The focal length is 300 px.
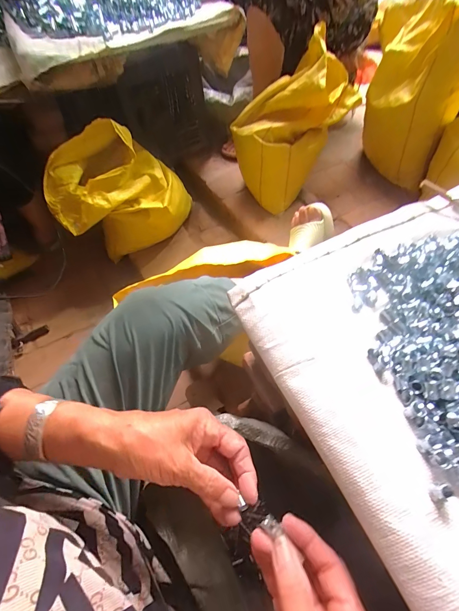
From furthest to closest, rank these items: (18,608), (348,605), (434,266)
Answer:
(434,266) → (348,605) → (18,608)

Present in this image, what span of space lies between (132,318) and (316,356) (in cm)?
22.1

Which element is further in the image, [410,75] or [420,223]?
[410,75]

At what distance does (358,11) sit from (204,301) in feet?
4.381

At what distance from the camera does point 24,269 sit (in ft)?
3.318

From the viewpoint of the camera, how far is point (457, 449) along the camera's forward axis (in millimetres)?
208

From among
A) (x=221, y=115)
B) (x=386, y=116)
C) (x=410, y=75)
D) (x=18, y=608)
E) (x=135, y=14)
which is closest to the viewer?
(x=18, y=608)

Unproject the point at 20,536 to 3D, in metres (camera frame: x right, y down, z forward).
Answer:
(-0.127, 0.140, 0.182)

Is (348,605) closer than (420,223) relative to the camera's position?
Yes

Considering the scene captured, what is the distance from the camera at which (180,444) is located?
0.253 meters

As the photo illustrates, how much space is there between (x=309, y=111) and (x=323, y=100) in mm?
48

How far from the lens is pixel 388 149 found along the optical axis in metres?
1.095

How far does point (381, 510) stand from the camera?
8.07 inches

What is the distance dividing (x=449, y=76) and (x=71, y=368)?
119.8cm

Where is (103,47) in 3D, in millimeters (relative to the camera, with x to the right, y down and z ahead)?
(-328, -671, 781)

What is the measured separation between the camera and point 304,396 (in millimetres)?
248

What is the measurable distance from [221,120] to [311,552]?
1.350 metres

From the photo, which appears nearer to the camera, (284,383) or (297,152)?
(284,383)

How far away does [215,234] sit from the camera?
1.124m

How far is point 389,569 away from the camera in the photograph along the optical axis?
0.196 m

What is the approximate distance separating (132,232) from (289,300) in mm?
758

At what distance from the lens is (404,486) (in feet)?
0.681

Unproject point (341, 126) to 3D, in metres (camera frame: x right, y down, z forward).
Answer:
(0.514, -0.826, 1.382)
